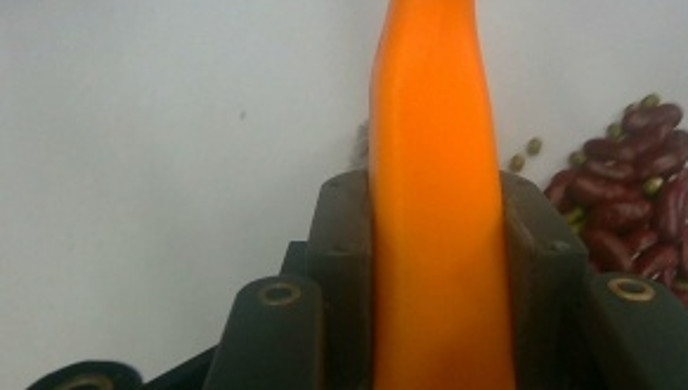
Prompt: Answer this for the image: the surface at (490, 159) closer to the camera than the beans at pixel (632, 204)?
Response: Yep.

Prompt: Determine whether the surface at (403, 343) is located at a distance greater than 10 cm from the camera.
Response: Nope.

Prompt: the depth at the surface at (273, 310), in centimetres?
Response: 7.0 cm.

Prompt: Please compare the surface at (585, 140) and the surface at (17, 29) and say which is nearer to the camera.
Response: The surface at (585, 140).

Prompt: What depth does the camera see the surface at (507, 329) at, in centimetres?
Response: 7.9 cm.

